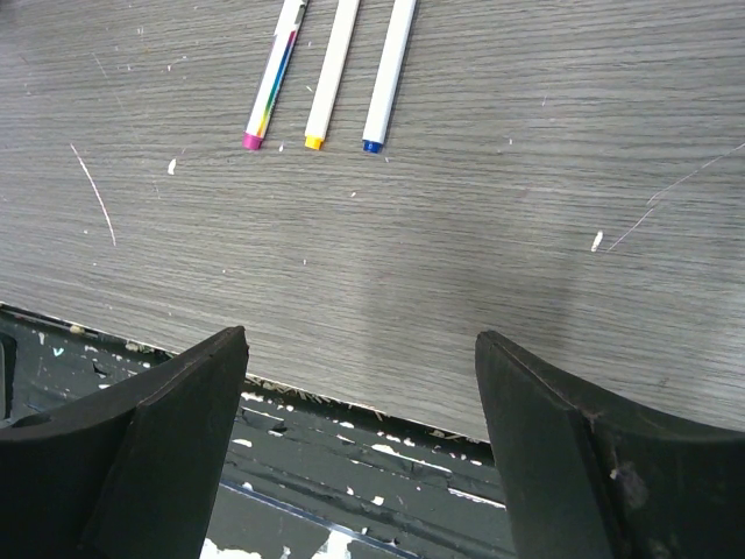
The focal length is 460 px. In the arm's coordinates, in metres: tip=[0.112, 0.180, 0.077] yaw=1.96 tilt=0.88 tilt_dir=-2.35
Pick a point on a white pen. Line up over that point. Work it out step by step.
White pen: at (327, 87)
Where the gripper would land: (428, 310)
Offset right in the image ≈ -0.048 m
Offset up in the image ≈ 0.106 m
Image right, in the arm's axes = (cos(yaw), sin(yaw)) = (cos(1.96), sin(1.96)) = (-0.379, 0.925)
Image up, in the arm's axes = (-sin(yaw), cos(yaw)) = (-0.925, -0.379)
Move = offset right · image right + offset up · image up = -0.048 · (-0.379, 0.925) + 0.106 · (-0.925, -0.379) = (-0.080, -0.085) m
Target = tip + move = (0.112, 0.180) + (-0.080, -0.085) = (0.032, 0.095) m
Distance to move = √((-0.080)² + (-0.085)²) = 0.117 m
Lined up before moving (within 0.02 m)? 0.117 ≥ 0.02, so no
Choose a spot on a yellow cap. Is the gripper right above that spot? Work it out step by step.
Yellow cap: at (314, 142)
Where the gripper would land: (428, 310)
Offset right in the image ≈ -0.055 m
Offset up in the image ≈ 0.081 m
Image right, in the arm's axes = (cos(yaw), sin(yaw)) = (cos(1.96), sin(1.96)) = (-0.379, 0.925)
Image up, in the arm's axes = (-sin(yaw), cos(yaw)) = (-0.925, -0.379)
Move = offset right · image right + offset up · image up = -0.055 · (-0.379, 0.925) + 0.081 · (-0.925, -0.379) = (-0.054, -0.082) m
Target = tip + move = (0.112, 0.180) + (-0.054, -0.082) = (0.058, 0.098) m
Distance to move = √((-0.054)² + (-0.082)²) = 0.098 m
Lined up (within 0.02 m)? 0.098 ≥ 0.02, so no
